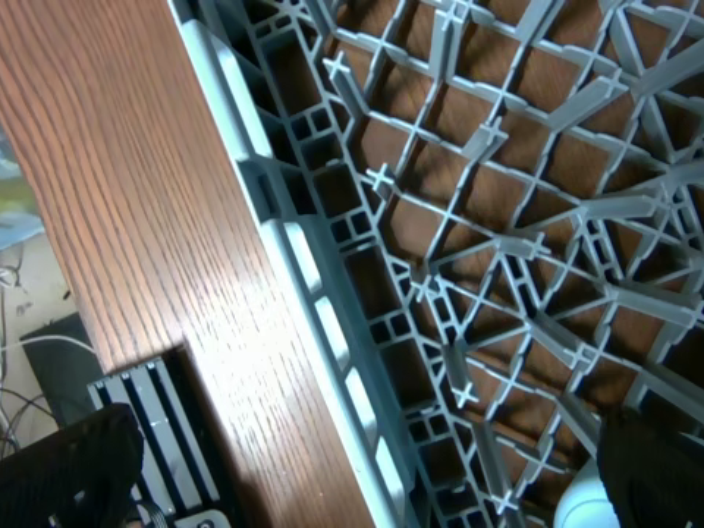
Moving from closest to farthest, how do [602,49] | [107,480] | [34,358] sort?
[107,480]
[602,49]
[34,358]

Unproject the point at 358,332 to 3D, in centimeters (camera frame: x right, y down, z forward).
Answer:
(0.4, 4.1, 28.7)

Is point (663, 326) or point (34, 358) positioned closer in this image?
point (663, 326)

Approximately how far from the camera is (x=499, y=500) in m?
0.276

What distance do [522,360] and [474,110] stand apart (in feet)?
0.511

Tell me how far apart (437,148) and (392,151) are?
2.8 cm

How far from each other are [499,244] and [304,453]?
0.192m

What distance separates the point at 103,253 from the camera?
33.7cm

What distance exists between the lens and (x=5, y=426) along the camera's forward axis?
137.3 cm

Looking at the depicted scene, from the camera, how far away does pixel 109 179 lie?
33.2 cm

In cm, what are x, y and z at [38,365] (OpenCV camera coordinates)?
(-87.7, 28.6, 134.8)

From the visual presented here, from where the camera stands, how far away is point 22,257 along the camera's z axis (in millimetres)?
1325

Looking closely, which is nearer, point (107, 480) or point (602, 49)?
point (107, 480)

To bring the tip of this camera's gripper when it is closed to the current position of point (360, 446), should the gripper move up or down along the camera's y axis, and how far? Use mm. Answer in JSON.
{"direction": "down", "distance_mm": 50}

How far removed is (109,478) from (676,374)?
291mm

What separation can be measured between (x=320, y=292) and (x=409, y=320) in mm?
75

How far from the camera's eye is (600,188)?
10.88 inches

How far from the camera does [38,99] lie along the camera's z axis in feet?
1.102

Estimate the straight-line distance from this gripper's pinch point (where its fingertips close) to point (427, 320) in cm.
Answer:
20.8

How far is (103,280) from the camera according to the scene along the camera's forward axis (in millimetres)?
338

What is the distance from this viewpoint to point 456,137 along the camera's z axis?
291 millimetres

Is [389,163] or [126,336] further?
[126,336]

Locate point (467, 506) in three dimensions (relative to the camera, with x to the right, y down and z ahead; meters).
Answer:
(0.074, 0.156, 0.303)

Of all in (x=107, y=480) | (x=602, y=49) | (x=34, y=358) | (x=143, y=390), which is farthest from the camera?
(x=34, y=358)

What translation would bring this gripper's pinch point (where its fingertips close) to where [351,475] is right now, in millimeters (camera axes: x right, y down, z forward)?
(-2, 111, 229)

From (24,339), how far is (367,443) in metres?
1.462

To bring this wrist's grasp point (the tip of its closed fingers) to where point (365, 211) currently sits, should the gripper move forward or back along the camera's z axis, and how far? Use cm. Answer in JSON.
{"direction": "forward", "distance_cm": 20.0}
